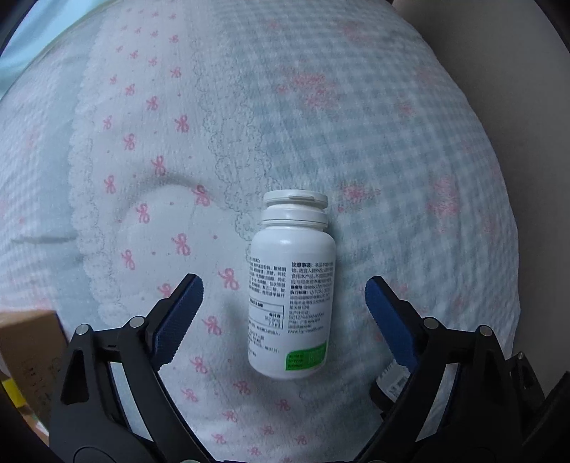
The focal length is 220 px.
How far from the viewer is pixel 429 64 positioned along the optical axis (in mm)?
207

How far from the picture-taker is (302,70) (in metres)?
0.164

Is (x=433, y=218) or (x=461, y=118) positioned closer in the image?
(x=433, y=218)

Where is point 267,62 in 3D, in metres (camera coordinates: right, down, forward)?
(-0.017, -0.139, 0.160)

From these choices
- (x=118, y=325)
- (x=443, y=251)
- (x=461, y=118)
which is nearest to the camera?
(x=118, y=325)

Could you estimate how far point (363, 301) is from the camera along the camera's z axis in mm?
149

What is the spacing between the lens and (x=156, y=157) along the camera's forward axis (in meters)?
0.140

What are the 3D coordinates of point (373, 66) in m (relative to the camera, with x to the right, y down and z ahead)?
(0.092, -0.159, 0.177)

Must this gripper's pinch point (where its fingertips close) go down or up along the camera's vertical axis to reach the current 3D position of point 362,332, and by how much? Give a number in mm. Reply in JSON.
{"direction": "down", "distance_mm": 54}

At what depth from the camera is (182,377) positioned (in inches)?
4.92

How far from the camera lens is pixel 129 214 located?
0.133m

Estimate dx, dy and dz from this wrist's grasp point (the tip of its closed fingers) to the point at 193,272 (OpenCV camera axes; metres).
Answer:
(-0.063, 0.002, 0.007)

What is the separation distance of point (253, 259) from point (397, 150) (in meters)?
0.148

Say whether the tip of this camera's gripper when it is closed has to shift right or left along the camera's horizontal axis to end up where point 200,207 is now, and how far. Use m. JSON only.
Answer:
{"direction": "left", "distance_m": 0.058}

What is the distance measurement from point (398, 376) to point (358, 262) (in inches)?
3.80

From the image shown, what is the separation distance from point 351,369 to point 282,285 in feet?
0.371

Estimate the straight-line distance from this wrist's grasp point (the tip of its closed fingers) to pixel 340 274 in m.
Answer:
0.043

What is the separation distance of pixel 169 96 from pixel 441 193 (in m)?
0.256

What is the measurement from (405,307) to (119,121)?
0.237 meters

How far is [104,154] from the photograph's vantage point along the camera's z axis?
0.132 metres

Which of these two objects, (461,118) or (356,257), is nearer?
(356,257)

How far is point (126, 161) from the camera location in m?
0.136

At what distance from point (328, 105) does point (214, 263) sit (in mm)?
150

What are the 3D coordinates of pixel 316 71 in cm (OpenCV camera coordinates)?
(2.8, -13.3, 16.5)

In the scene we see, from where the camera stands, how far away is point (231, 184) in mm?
146

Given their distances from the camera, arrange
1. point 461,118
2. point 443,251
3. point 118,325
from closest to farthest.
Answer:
point 118,325
point 443,251
point 461,118

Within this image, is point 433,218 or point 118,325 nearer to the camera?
point 118,325
